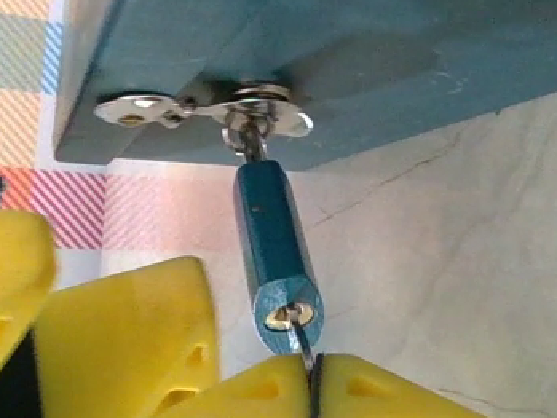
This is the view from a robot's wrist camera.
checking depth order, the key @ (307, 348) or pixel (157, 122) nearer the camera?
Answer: key @ (307, 348)
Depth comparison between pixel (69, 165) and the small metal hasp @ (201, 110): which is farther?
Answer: pixel (69, 165)
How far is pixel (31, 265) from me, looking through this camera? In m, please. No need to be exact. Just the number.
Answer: 0.10
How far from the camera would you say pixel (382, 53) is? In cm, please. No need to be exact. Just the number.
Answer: 9
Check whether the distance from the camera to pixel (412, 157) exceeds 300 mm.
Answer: No
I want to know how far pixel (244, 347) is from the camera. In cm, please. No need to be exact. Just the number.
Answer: 24
